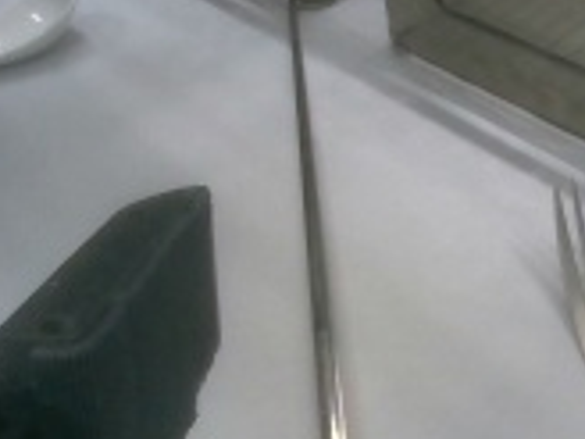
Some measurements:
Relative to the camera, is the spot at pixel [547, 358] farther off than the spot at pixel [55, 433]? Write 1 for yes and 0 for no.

1

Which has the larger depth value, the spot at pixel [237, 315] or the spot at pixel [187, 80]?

The spot at pixel [187, 80].

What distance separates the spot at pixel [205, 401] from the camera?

23 cm.

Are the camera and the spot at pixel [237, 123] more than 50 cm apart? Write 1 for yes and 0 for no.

0

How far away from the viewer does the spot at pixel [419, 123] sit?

29 cm.

